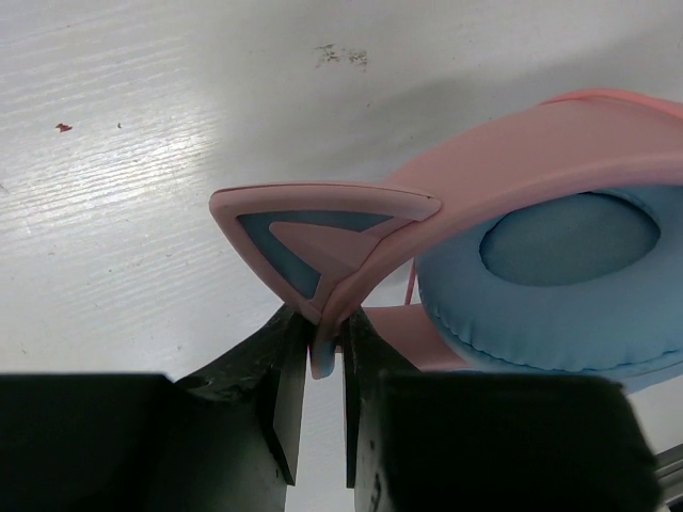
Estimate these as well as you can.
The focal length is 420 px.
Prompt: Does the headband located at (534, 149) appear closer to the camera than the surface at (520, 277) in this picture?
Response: yes

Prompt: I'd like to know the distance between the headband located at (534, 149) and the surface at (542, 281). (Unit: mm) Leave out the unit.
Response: 40

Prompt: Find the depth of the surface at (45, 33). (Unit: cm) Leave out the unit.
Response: 17.8

